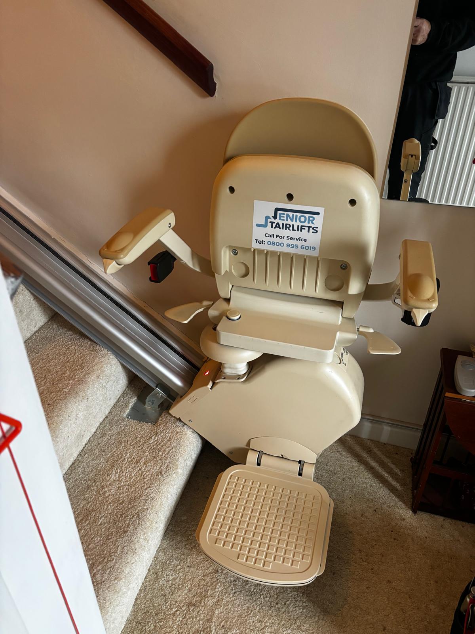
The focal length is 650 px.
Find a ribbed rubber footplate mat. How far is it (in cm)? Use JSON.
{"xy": [267, 526], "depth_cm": 158.0}
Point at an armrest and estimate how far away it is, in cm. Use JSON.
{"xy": [145, 238], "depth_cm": 134.2}
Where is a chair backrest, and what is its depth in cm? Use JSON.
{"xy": [297, 203], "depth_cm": 133.0}
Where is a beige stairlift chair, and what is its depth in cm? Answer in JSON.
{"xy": [282, 323], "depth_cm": 148.6}
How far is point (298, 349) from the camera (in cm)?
143.5
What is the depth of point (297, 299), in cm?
150.2
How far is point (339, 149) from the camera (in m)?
1.358
